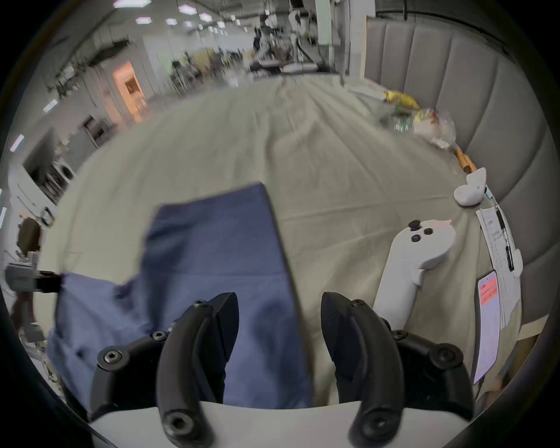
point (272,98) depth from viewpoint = 38 cm
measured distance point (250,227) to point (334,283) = 10 cm
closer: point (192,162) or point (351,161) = Point (351,161)
